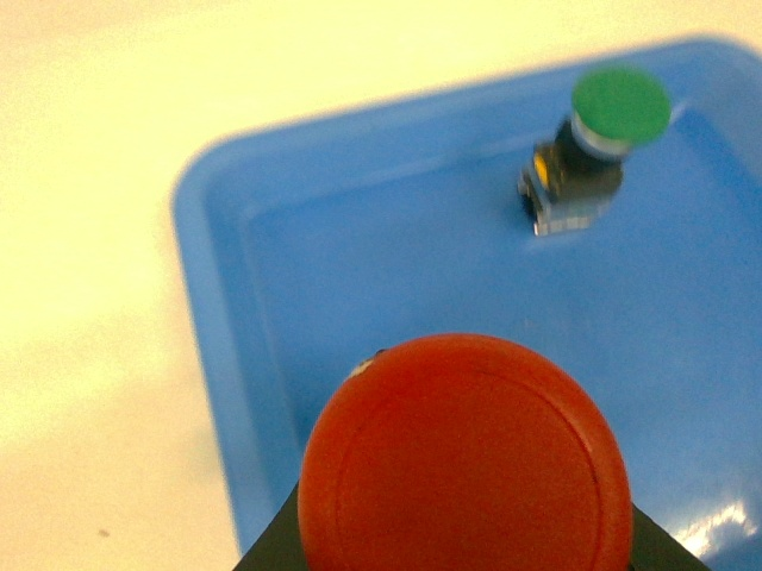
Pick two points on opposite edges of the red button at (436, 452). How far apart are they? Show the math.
True span ~ 4.3 cm
Edge pixels: (306, 452), (618, 452)
Apparent span = 618 - 306 = 312 px
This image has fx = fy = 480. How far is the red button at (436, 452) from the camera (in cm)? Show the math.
Depth = focal length * true span / apparent span = 480 * 4.3 / 312 = 6.6 cm
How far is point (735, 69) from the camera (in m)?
0.265
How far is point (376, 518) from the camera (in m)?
0.061
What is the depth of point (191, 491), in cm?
19.3
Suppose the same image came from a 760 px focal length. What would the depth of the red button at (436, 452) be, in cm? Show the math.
Depth = focal length * true span / apparent span = 760 * 4.3 / 312 = 10.5 cm
